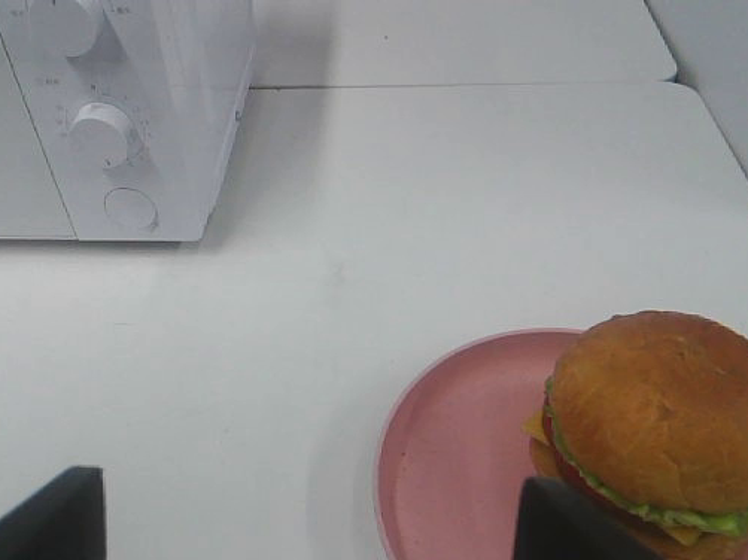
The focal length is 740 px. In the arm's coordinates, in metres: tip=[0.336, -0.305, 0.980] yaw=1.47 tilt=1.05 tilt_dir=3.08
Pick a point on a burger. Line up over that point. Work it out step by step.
Burger: pixel (668, 431)
Going straight down, the gripper lands: below the picture
Gap right in the picture ≈ 0.130 m
Gap up in the picture ≈ 0.100 m
Picture right, in the arm's axes = (cos(yaw), sin(yaw)) = (cos(1.47), sin(1.47)) = (0.101, 0.995)
Picture up, in the arm's axes = (-sin(yaw), cos(yaw)) = (-0.995, 0.101)
Move = gap right * picture right + gap up * picture up = 0.130 * (0.101, 0.995) + 0.100 * (-0.995, 0.101) = (-0.086, 0.139) m
Goal = tip + move = (0.336, -0.305) + (-0.086, 0.139) = (0.250, -0.166) m
Distance to move = sqrt((-0.086)^2 + 0.139^2) = 0.163 m
Lined up to begin with (within 0.02 m)? 0.163 >= 0.02, so no
